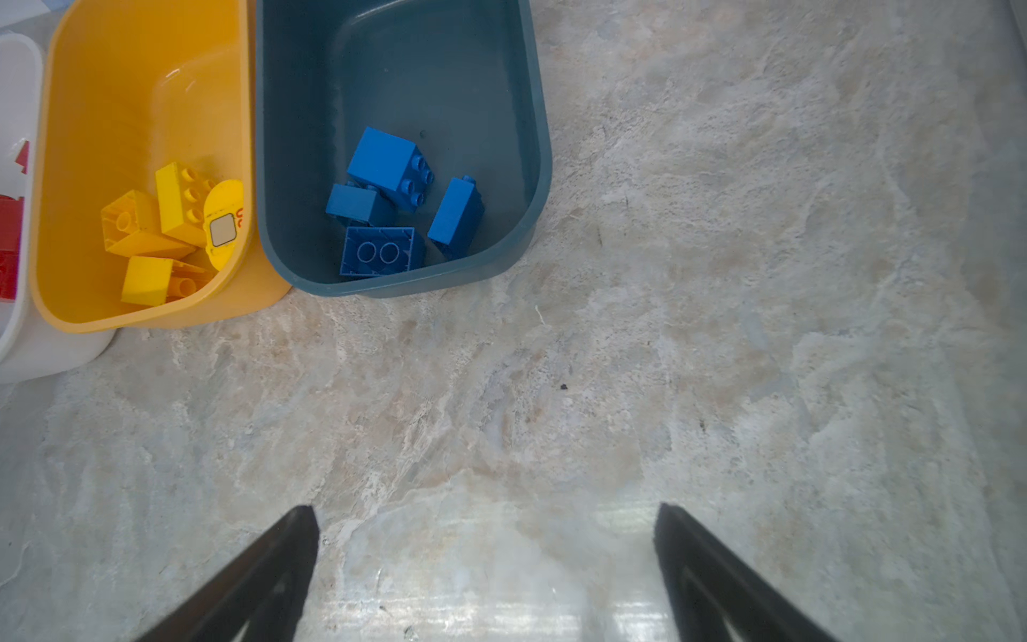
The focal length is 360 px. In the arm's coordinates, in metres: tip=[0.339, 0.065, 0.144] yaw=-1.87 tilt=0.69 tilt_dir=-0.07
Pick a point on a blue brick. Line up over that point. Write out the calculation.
Blue brick: pixel (390, 166)
Going straight down, the gripper lands at: (522, 453)
Offset right in the picture ~ -0.076 m
Offset up in the picture ~ 0.165 m
Picture right, in the arm's axes = (cos(yaw), sin(yaw)) = (cos(-1.87), sin(-1.87)) = (-0.295, -0.956)
Picture up, in the arm's axes = (-sin(yaw), cos(yaw)) = (0.956, -0.295)
Move = offset right * picture right + offset up * picture up = -0.076 * (-0.295, -0.956) + 0.165 * (0.956, -0.295) = (0.180, 0.024) m
Target = tip + move = (0.339, 0.065) + (0.180, 0.024) = (0.519, 0.089) m
Distance to move = sqrt(0.180**2 + 0.024**2) = 0.182 m
Lined up before the move (within 0.02 m)? 0.182 >= 0.02, so no
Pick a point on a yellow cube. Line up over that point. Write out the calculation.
Yellow cube: pixel (130, 219)
Going straight down, the gripper lands at: (522, 453)
Offset right in the picture ~ -0.263 m
Offset up in the picture ~ 0.145 m
Picture right, in the arm's axes = (cos(yaw), sin(yaw)) = (cos(-1.87), sin(-1.87)) = (-0.295, -0.956)
Picture up, in the arm's axes = (-sin(yaw), cos(yaw)) = (0.956, -0.295)
Move = offset right * picture right + offset up * picture up = -0.263 * (-0.295, -0.956) + 0.145 * (0.956, -0.295) = (0.216, 0.209) m
Target = tip + move = (0.339, 0.065) + (0.216, 0.209) = (0.555, 0.274) m
Distance to move = sqrt(0.216**2 + 0.209**2) = 0.301 m
Lined up before the move (within 0.02 m)? 0.301 >= 0.02, so no
